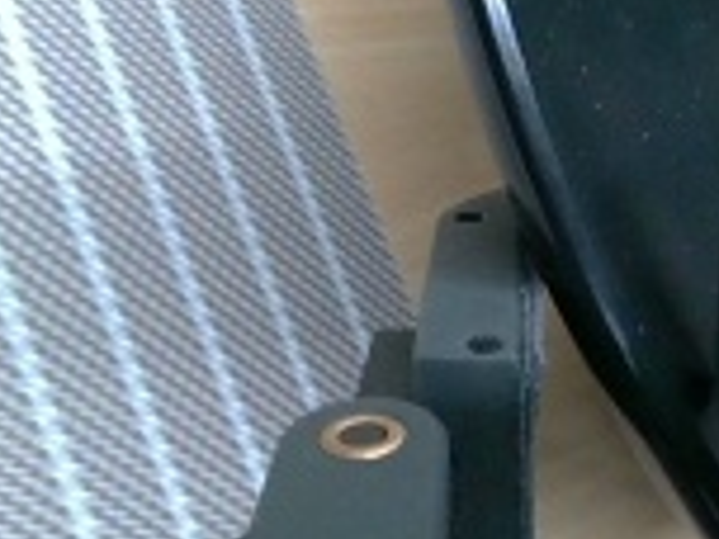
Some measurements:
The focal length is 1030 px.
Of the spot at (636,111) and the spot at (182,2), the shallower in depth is the spot at (636,111).
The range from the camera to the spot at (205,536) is 15.5 cm.
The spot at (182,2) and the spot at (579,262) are 11.3 cm apart.
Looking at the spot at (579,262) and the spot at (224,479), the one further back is the spot at (224,479).
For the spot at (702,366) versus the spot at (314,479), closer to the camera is the spot at (314,479).
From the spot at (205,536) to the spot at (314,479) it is 9.1 cm.
